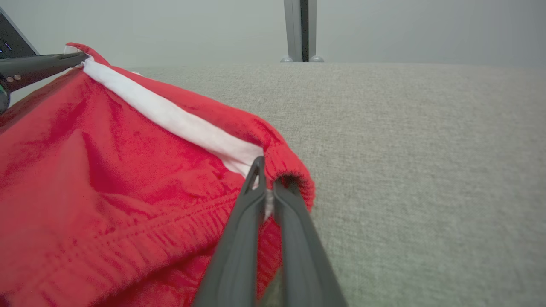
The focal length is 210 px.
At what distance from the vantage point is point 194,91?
22.8 cm

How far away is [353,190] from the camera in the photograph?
11.6cm

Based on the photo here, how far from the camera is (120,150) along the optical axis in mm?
160

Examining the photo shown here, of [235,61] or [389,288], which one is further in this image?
[235,61]

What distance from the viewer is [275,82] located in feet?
0.732

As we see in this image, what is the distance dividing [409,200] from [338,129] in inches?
2.59

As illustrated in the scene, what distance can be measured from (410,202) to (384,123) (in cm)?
6.7

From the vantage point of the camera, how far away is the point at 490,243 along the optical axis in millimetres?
88

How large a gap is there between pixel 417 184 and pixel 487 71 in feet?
0.615

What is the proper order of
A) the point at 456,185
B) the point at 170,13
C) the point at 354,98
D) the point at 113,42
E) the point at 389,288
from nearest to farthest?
the point at 389,288
the point at 456,185
the point at 354,98
the point at 170,13
the point at 113,42

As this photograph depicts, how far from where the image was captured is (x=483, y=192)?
10.5cm

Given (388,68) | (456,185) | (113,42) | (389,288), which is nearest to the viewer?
(389,288)

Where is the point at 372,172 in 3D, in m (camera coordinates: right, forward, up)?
(0.060, 0.123, -0.013)

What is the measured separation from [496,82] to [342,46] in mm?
374

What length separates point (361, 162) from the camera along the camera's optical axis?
129mm

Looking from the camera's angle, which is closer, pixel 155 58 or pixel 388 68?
pixel 388 68

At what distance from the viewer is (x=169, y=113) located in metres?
0.159

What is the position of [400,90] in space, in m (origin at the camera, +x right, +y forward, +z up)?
(0.116, 0.185, 0.054)

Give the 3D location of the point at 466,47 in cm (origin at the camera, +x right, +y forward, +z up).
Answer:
(42.0, 42.9, 22.0)

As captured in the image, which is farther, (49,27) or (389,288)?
(49,27)

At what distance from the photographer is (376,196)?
112 mm

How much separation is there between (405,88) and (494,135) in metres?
0.077

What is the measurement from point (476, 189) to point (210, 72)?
0.281 metres
